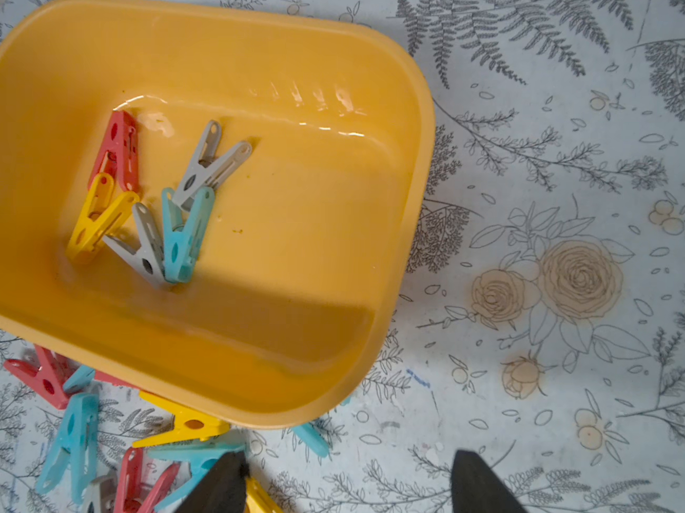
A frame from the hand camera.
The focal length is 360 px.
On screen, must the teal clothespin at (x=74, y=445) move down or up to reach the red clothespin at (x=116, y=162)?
up
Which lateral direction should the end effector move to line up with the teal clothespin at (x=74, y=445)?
left
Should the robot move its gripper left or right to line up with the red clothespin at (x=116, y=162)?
left
